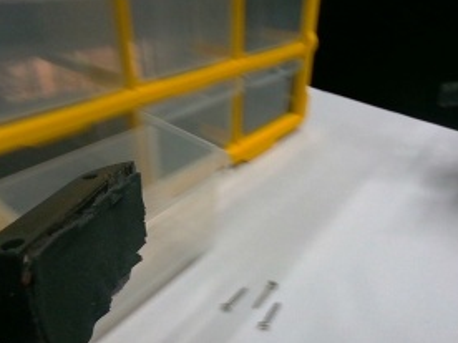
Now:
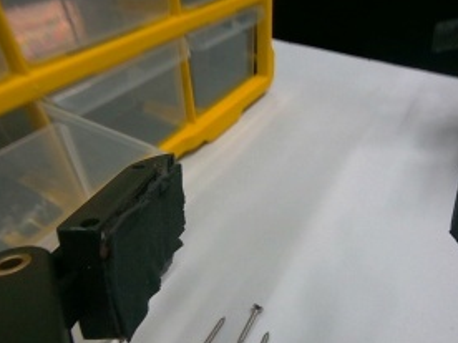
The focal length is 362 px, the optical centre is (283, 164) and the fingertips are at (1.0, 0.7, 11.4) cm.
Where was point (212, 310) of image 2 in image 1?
[235, 283]
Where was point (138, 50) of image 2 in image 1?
[206, 81]
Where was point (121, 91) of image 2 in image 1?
[190, 110]
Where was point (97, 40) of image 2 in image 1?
[178, 72]
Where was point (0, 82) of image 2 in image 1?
[116, 92]
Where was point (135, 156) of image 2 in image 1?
[200, 153]
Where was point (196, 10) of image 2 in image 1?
[251, 56]
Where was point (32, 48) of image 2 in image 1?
[137, 72]
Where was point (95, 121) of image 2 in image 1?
[177, 126]
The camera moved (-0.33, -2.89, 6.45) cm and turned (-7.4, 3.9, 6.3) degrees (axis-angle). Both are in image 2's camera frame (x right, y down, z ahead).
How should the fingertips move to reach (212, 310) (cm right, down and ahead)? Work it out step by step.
Same point in image 1: (235, 283)
Lens distortion: small
Without the rotation = (235, 283) rotated by (7.4, -3.9, -6.3) degrees = (222, 240)
Shift in y = 240 - 310 = -70 px
Pixels from centre = 240 - 164 = 76 px
Depth = (focal length × move down - pixels from centre × move ahead) / shift = (362 × (-2.89) - 76 × 6.45) / (-70) = (-1046.18 - 490.2) / (-70) = -1536.38 / (-70) = 21.9 cm
Right of the camera ≈ -4.4 cm
Down from the camera ≈ 9.0 cm
From the fingertips = (right, down, depth) - fingertips = (-4.4, 9.0, 21.9) - (1.0, 0.7, 11.4) = (-5.4, 8.3, 10.5) cm
Would closing now pinch that exact spot? no
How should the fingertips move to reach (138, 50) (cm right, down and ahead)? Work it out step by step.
Same point in image 1: (206, 81)
Lens distortion: small
Without the rotation = (206, 81) rotated by (7.4, -3.9, -6.3) degrees = (164, 39)
Shift in x = 164 - 138 = 26 px
Pixels from centre = 164 - 283 = -119 px
Depth = (focal length × move right - pixels from centre × move ahead) / shift = (362 × (-0.33) - (-119) × 6.45) / 26 = (-119.46 - (-767.55)) / 26 = 648.09 / 26 = 24.9 cm
Right of the camera = (x - centre x) × depth / focal length = (138 - 283) × 24.9 / 362 = -10.0 cm
Down from the camera = (y - centre y) × depth / focal length = (50 - 164) × 24.9 / 362 = -7.8 cm
From the fingertips = (right, down, depth) - fingertips = (-10.0, -7.8, 24.9) - (1.0, 0.7, 11.4) = (-11.0, -8.5, 13.5) cm
Would closing now pinch that exact spot? no
